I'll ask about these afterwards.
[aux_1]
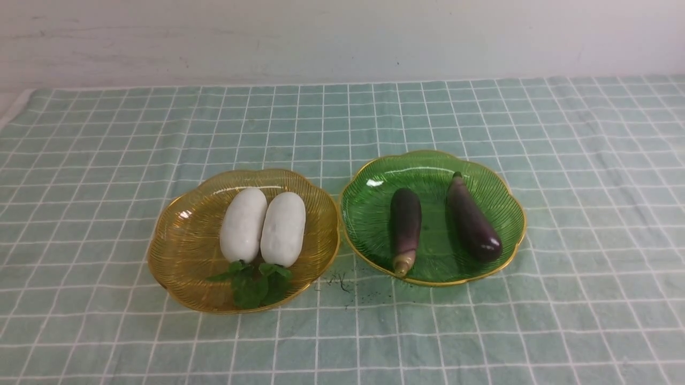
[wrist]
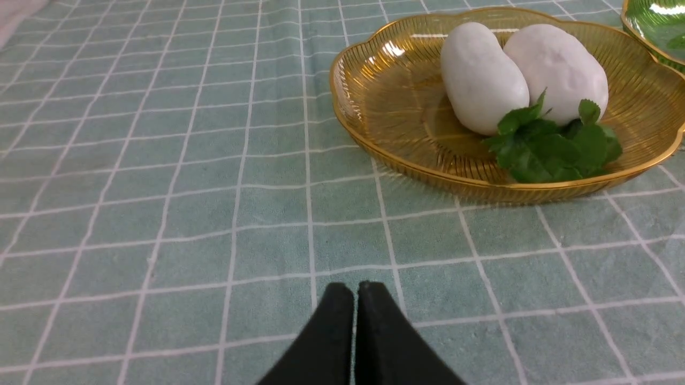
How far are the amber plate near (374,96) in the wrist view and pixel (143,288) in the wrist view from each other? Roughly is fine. roughly 9 inches
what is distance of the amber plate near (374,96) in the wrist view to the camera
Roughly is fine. roughly 16 inches
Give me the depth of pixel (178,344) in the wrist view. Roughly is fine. roughly 10 inches
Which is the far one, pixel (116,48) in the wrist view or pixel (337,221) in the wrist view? pixel (116,48) in the wrist view
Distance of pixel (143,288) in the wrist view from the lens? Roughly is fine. roughly 11 inches
